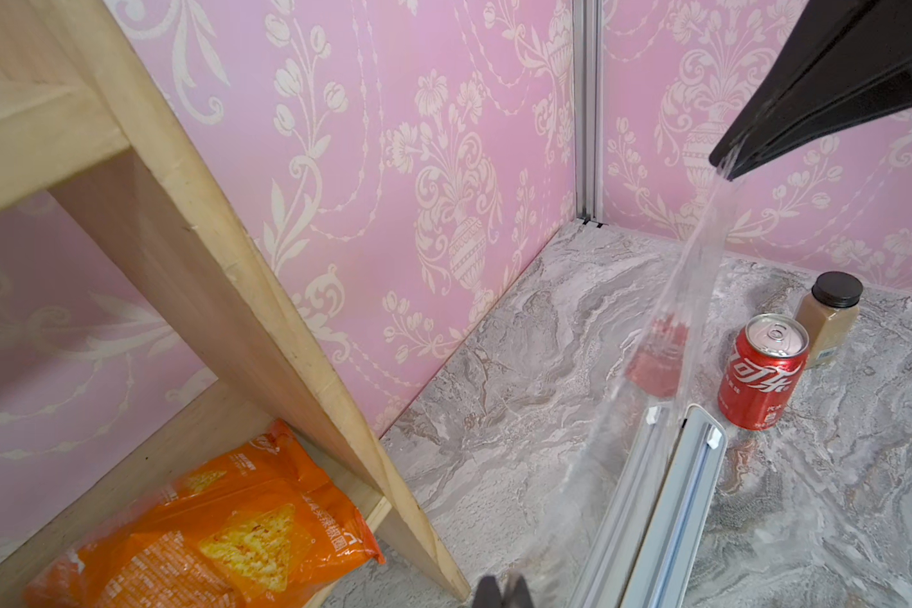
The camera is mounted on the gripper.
Please tell me the depth of the red can as seen from the camera.
approx. 41.4 centimeters
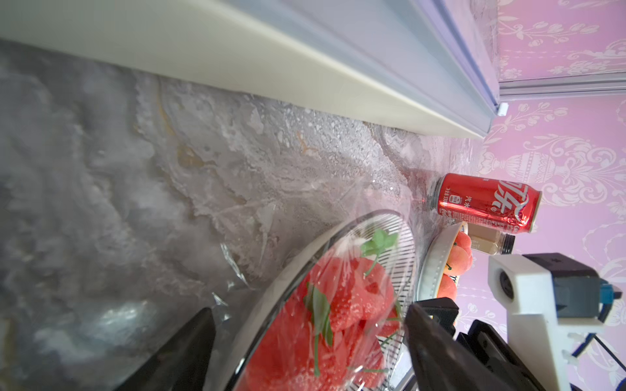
Please tell me the depth of the red can as seen from the camera.
approx. 29.1 centimeters
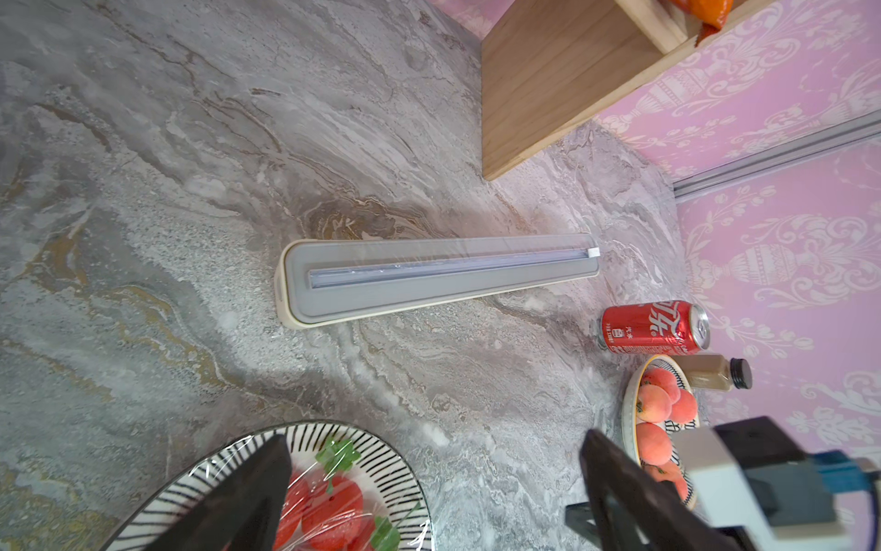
Please tell me the depth of the plate at (381, 473) as seen from the camera.
approx. 23.5 centimeters
